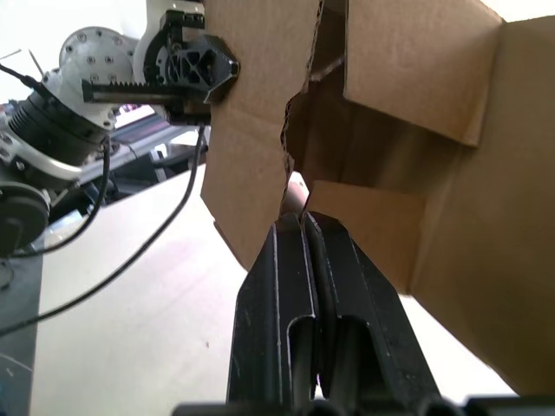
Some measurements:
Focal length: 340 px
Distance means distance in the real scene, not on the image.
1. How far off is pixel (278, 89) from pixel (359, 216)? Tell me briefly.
Around 5.0 centimeters.
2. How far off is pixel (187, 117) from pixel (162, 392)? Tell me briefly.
Around 22.8 centimeters.
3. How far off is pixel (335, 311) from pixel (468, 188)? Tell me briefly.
Around 6.9 centimeters.
